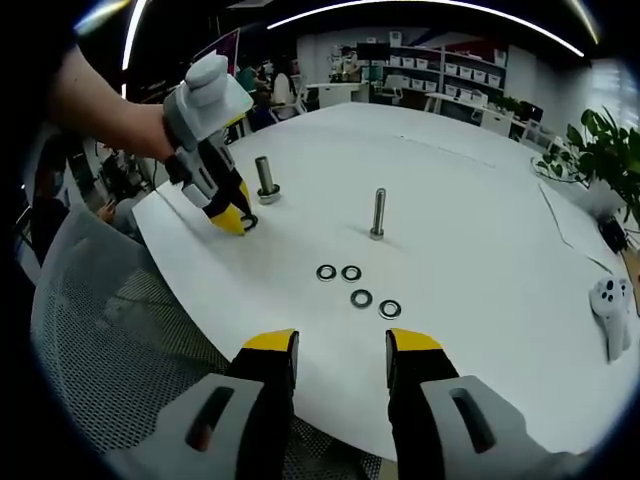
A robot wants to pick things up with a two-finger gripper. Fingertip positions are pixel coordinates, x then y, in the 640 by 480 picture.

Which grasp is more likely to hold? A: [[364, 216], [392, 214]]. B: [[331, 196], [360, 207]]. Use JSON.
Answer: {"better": "A", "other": "misses"}

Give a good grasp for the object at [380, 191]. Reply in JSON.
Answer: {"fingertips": [[362, 207], [395, 222]]}

